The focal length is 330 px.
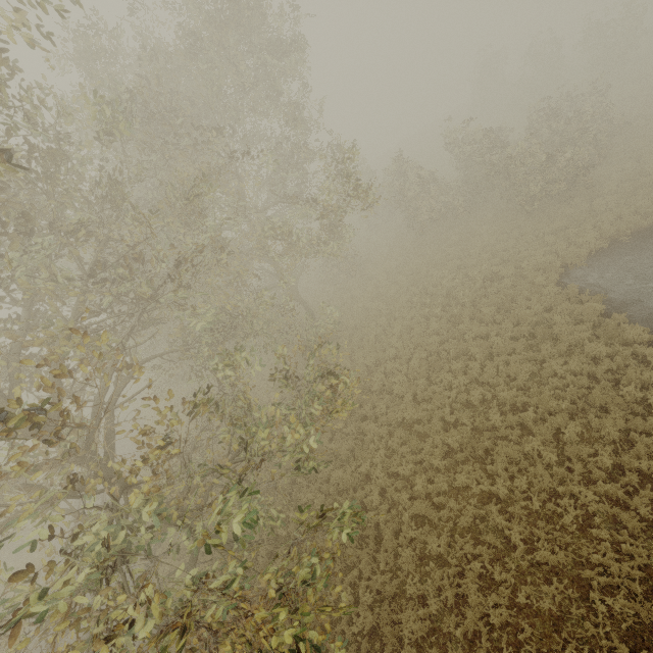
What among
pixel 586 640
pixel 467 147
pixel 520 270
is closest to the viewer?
pixel 586 640

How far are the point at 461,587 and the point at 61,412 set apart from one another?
1020 cm

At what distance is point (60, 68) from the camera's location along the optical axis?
35.6 feet

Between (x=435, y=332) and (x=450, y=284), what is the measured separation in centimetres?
318

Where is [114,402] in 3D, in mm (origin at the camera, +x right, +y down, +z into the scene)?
(-6018, 2161, 9281)

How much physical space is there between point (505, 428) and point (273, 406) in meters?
8.29

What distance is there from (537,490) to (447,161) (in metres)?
32.5

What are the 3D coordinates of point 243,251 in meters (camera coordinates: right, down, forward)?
(-3.97, -3.58, 15.59)

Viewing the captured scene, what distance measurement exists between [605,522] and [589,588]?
164 centimetres

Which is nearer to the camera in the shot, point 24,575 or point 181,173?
point 24,575

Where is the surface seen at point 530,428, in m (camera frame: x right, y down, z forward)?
(6.78, 3.38, 10.88)

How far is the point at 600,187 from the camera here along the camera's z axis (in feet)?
61.0

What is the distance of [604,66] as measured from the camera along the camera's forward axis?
97.5 ft

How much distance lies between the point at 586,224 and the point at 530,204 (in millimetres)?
4296

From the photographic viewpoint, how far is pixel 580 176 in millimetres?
18141

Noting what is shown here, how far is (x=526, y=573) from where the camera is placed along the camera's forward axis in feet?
27.3

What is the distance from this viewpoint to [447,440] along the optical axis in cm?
1180

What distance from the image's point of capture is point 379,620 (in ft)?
28.2

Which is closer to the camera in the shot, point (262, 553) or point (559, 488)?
point (559, 488)

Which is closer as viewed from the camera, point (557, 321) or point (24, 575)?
point (24, 575)

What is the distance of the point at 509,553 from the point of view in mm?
8789

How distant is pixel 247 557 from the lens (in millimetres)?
11711

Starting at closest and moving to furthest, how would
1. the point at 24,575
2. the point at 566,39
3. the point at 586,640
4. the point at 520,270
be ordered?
the point at 24,575, the point at 586,640, the point at 520,270, the point at 566,39
